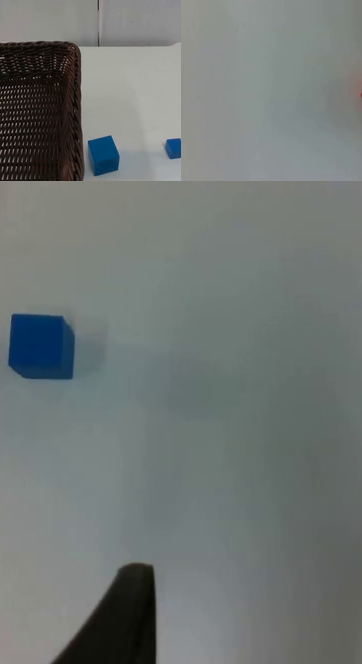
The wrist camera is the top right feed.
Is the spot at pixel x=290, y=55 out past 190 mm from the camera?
yes
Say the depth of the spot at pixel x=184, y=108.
267 mm
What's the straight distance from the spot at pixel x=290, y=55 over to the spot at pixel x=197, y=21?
71 mm
